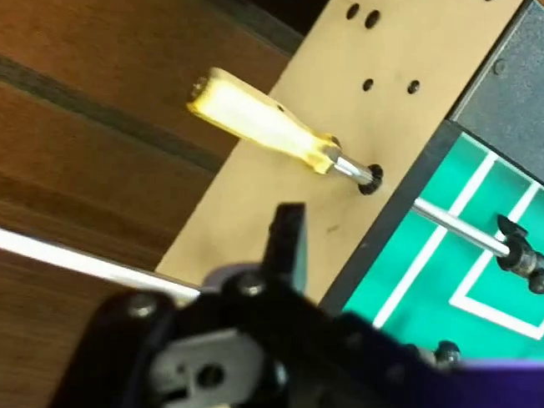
Suppose the image is mirrored top-to-bottom; is the handle at <229, 103> then positioned lower in it than the rod at <426, 209>? Return JSON.
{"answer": "yes"}
Suppose the image is mirrored across its horizontal midline. Is the rod at <426, 209> then left or right of centre? Return JSON.
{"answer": "right"}
Viewed from the camera, which direction does the handle at <229, 103> move if it trades places with the rod at <426, 209>: left or right? Return JSON.
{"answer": "right"}
Scanning this photo from bottom to top, which of the handle at <229, 103> or the rod at <426, 209> do you reach last? Return JSON.
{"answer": "the handle"}
